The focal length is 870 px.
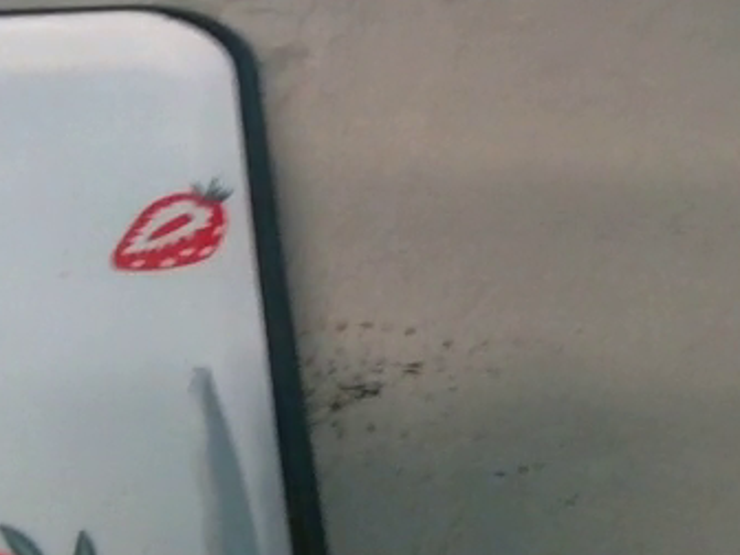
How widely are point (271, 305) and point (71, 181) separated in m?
0.090

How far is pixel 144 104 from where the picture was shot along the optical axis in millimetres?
311

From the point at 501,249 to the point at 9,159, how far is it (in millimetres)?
168

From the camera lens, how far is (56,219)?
0.899ft

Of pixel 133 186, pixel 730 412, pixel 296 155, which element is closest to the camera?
pixel 730 412

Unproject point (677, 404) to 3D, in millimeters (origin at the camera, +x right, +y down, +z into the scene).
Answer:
(89, 37, 252)

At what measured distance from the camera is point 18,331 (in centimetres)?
24.6

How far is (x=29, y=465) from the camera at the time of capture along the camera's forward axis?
0.221 m

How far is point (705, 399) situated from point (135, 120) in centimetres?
21.0

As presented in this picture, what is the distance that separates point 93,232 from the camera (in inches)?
10.70

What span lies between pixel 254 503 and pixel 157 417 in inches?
1.53

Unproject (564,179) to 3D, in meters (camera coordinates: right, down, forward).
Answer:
(0.070, -0.035, 0.310)

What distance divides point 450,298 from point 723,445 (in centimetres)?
8.9

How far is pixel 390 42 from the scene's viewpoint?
0.353m

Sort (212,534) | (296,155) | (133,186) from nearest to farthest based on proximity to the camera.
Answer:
(212,534) < (133,186) < (296,155)

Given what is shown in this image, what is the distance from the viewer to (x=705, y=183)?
314 mm

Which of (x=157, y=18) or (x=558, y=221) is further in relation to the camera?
(x=157, y=18)

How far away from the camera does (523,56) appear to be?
355 millimetres

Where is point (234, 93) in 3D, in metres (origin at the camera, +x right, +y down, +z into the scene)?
(-0.048, -0.066, 0.305)

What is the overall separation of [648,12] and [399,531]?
274 millimetres

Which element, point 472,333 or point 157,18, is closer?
point 472,333

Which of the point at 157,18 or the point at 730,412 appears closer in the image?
the point at 730,412

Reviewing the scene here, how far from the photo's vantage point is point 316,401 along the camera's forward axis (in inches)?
9.56
